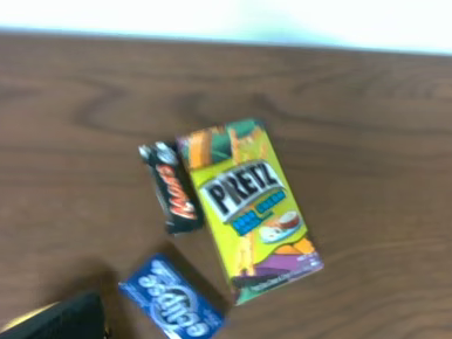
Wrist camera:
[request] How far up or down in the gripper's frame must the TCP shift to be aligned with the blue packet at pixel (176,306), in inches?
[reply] down by 5.2 in
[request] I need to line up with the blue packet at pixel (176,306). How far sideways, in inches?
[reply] left by 3.2 in
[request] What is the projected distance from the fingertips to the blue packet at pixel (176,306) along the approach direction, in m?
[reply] 0.146 m
